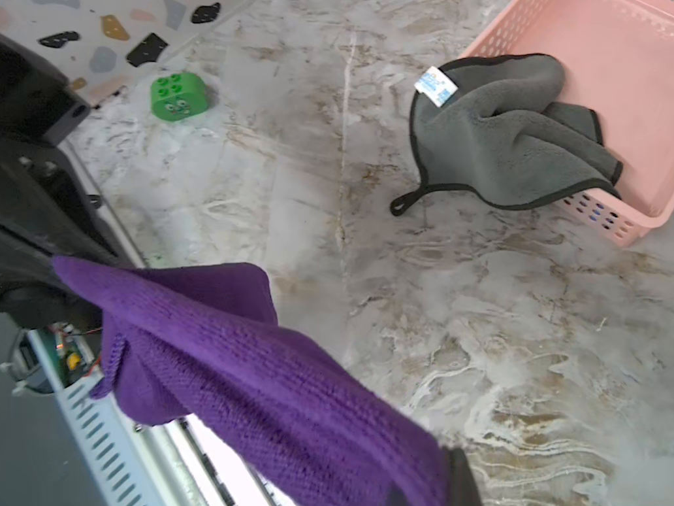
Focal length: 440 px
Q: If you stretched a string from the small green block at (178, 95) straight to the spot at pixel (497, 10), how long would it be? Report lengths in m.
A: 0.424 meters
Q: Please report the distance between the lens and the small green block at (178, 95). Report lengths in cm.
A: 57.9 centimeters
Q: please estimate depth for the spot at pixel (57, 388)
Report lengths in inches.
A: 20.5 inches
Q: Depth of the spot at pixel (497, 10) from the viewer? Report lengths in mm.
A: 551 millimeters
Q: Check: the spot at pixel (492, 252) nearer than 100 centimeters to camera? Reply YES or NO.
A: YES
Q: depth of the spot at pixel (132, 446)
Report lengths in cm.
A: 47.9 centimeters
